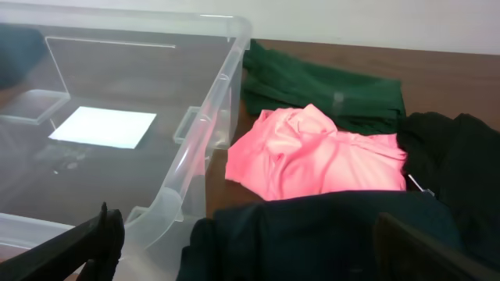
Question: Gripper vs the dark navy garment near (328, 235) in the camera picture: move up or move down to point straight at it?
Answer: Move down in the image.

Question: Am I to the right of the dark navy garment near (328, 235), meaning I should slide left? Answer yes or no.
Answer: No

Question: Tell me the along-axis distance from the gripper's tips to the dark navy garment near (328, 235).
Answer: 70 mm from the fingertips.

